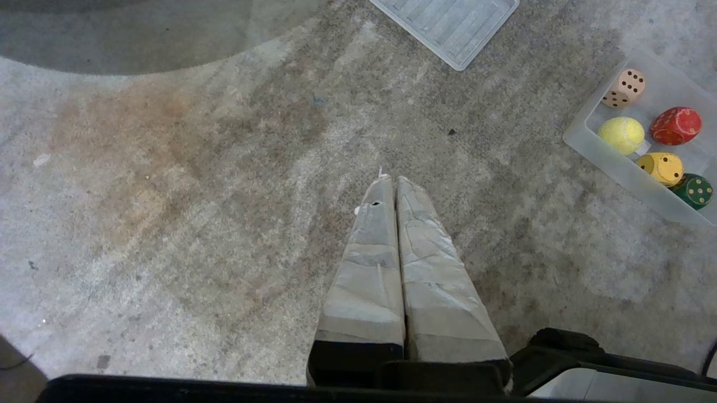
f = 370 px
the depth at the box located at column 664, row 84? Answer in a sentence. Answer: It's roughly 23.7 inches from the lens.
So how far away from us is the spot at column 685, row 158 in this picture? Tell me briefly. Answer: Depth: 25.3 inches.
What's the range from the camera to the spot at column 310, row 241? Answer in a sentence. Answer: It's 23.6 inches away.
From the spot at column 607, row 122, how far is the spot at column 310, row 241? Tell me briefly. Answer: Somewhere around 21.1 inches.
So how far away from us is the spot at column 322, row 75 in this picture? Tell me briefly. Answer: 24.8 inches or so.
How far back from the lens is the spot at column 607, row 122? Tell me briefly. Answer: 23.7 inches, roughly.
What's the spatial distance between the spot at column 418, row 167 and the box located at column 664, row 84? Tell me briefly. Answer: Close to 17.0 inches.
